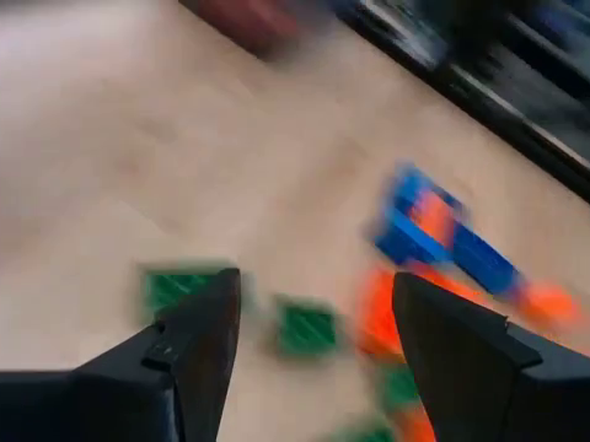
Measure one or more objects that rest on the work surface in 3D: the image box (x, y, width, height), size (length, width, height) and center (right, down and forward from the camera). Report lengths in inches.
1. green block: [279, 300, 60, 56]; [1.5, 1.3, 0.8]; [0.3, 2.9, 10.7] in

